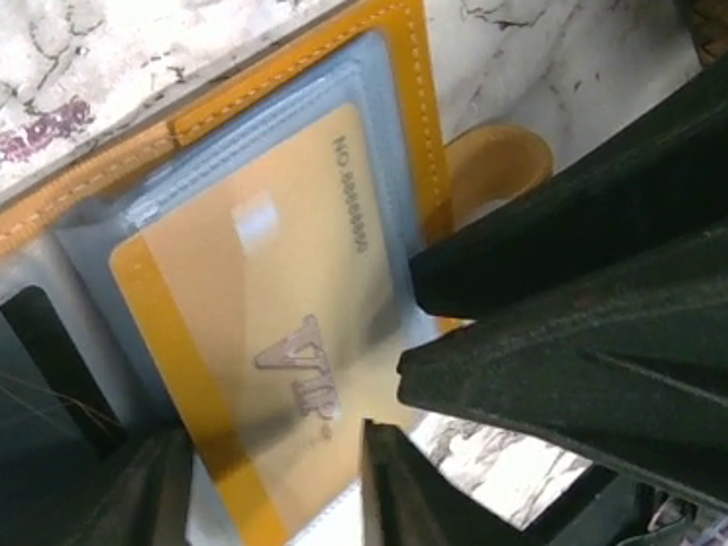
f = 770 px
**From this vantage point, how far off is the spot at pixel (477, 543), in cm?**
8.5 centimeters.

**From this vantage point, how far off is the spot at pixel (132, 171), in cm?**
12.4 centimeters.

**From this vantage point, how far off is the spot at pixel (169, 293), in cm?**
12.5 centimeters.

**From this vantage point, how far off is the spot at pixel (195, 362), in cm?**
13.3 centimeters.

